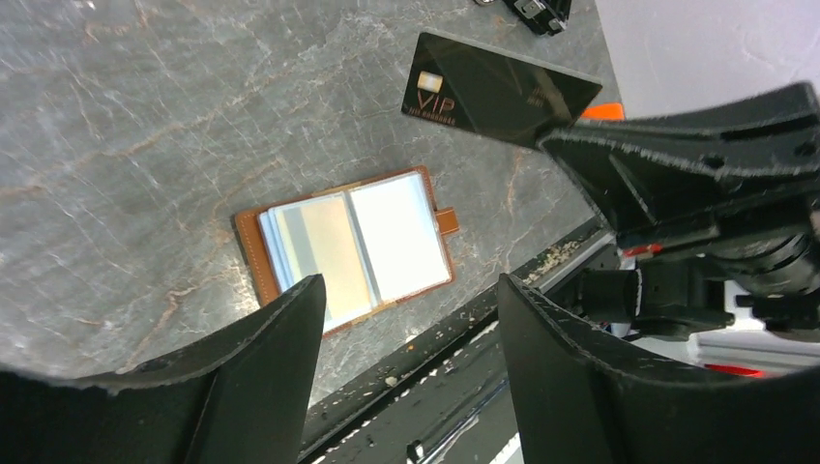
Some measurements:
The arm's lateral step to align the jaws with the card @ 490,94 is 3.8 centimeters to the right.
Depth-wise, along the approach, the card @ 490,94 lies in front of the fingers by 9.8 centimeters.
